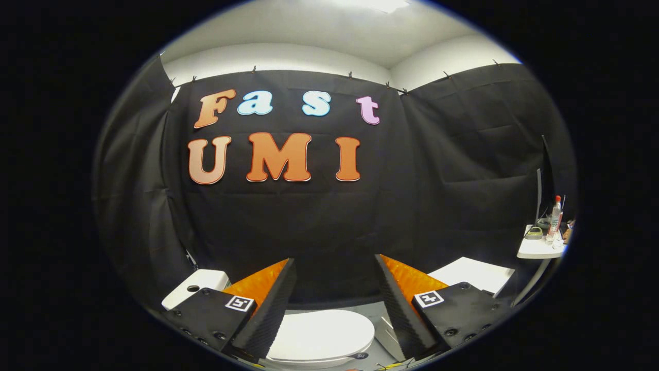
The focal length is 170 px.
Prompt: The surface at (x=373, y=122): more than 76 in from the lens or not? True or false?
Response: False

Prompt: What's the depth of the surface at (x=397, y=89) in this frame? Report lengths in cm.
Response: 144.8 cm

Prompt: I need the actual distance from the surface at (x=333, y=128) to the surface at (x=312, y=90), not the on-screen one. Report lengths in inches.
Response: 17.3 in

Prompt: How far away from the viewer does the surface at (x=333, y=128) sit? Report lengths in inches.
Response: 44.7 in

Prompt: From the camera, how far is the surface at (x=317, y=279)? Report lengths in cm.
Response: 108.9 cm

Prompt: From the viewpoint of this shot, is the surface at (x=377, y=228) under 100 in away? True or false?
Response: True

